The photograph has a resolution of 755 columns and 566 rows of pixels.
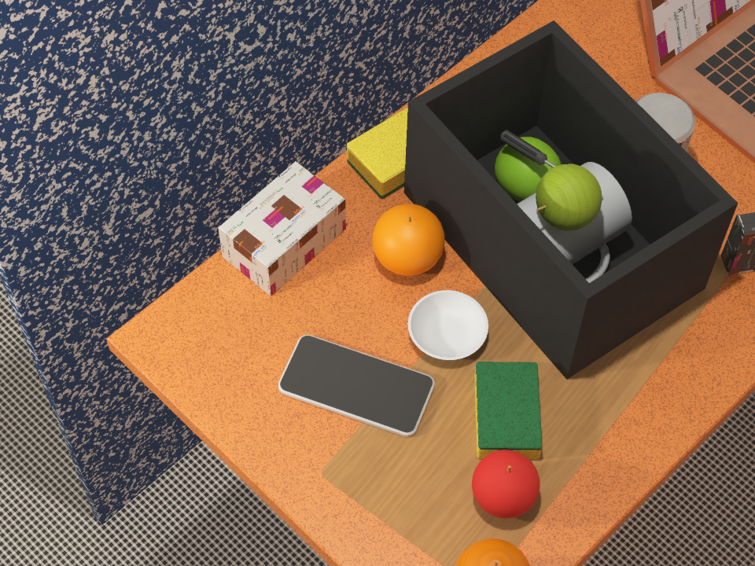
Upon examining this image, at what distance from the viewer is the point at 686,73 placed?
180.9 cm

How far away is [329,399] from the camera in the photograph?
1.57 metres

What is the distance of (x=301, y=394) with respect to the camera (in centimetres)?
157.7

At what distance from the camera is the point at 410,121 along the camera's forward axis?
1.60 meters

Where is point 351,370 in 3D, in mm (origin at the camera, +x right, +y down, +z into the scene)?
(-27, 94, 1593)

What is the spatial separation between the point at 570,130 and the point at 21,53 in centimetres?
62.1

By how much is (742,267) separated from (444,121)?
1.222 ft

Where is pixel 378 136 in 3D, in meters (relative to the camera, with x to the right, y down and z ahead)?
(0.001, -0.171, 1.725)

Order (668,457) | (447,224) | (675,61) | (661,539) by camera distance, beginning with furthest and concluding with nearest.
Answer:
(661,539)
(675,61)
(447,224)
(668,457)

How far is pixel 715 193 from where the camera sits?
152.2 cm

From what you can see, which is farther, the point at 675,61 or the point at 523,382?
the point at 675,61

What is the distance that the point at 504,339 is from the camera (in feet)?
5.33

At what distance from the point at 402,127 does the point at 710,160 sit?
0.37 metres

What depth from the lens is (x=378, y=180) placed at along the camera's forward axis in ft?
5.56

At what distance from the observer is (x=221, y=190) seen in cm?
200.6

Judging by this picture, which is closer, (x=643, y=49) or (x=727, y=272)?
(x=727, y=272)

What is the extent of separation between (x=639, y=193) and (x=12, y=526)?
1.27 metres
